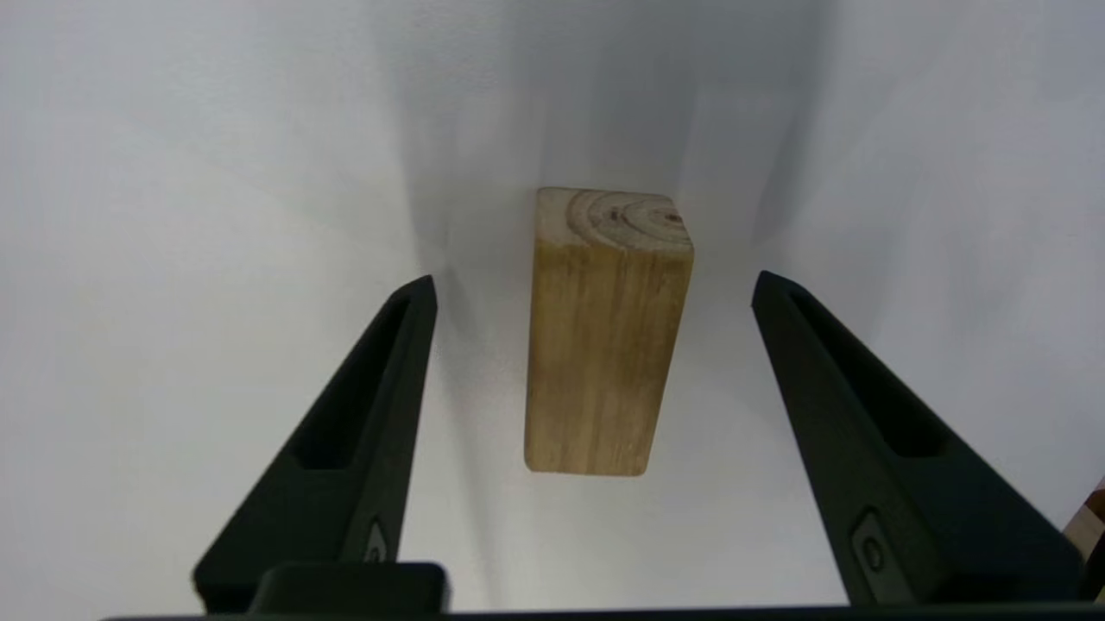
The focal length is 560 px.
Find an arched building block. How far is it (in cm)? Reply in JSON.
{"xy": [605, 336], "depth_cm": 10.4}
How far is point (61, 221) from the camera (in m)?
0.126
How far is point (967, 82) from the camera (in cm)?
11.3
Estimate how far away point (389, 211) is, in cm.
12.6
